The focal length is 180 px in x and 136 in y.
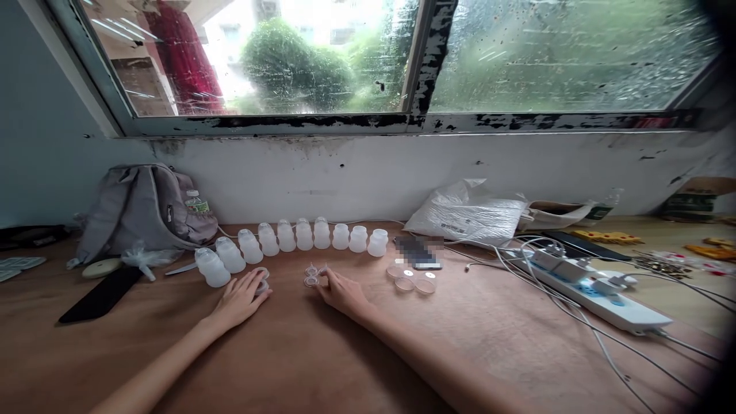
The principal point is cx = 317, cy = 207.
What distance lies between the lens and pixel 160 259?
0.527 metres

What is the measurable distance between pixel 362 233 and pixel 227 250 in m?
0.361

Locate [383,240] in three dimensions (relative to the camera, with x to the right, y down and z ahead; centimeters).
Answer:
(18.1, 11.9, 50.1)

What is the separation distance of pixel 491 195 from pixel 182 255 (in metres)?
1.109

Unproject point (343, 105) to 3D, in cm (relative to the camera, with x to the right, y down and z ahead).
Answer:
(81.0, -424.1, 571.1)

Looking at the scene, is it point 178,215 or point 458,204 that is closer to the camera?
point 178,215

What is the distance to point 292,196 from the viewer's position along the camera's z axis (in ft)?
2.232

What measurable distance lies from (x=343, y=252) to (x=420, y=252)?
0.227 metres

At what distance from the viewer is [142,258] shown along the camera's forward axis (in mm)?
508

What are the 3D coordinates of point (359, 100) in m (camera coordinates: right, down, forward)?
(1.229, -4.176, 5.350)

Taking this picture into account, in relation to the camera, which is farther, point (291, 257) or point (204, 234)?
point (204, 234)

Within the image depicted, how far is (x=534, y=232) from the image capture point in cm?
64.8

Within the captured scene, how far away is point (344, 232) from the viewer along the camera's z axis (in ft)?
1.782

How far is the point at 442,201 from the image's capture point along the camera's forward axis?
0.646 meters

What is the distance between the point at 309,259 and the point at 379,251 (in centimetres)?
20.2

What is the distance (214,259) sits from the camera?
41.8cm

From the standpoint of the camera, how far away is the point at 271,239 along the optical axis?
1.717ft

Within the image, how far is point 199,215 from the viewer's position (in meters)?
0.597

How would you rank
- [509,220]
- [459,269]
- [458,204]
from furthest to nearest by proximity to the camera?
[458,204]
[509,220]
[459,269]

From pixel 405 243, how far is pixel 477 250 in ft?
0.687

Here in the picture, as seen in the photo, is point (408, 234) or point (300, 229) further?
point (408, 234)

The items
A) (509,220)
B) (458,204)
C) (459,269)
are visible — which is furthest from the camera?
(458,204)

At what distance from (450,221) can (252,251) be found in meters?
0.618
